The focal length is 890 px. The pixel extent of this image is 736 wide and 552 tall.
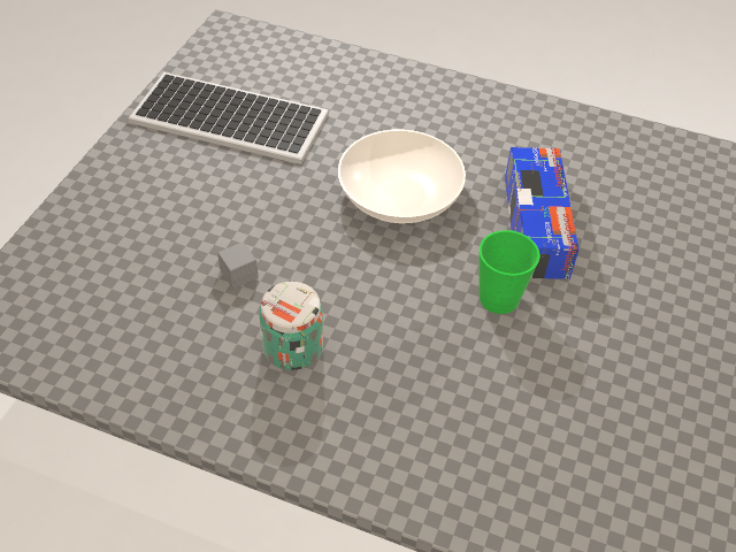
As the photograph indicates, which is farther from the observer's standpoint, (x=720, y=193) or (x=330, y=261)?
(x=720, y=193)

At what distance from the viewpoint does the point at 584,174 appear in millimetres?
1421

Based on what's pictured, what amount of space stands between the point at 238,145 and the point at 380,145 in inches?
8.92

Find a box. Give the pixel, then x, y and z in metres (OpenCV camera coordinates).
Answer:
(542, 208), at (0.249, -0.096, 1.276)

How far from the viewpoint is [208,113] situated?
146.6cm

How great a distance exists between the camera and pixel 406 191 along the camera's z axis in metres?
1.378

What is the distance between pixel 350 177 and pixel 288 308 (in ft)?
1.079

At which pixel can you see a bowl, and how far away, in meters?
(401,175), 1.401 meters

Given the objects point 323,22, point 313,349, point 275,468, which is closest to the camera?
point 275,468

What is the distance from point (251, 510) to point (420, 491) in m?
0.794

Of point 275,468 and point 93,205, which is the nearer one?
point 275,468

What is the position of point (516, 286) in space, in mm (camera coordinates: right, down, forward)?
(196, 14, 1177)

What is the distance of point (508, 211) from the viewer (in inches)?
53.59

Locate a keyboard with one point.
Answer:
(230, 117)

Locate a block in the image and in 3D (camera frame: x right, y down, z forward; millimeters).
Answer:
(238, 265), at (-177, -15, 1224)

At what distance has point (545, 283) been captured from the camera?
1271 mm

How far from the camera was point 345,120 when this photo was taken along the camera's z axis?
149.0 centimetres

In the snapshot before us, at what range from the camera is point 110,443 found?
1853 mm

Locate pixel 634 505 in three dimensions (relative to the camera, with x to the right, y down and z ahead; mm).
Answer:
(314, 270, 1053)

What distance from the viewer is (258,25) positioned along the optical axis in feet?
5.437

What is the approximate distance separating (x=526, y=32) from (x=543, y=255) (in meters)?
1.787
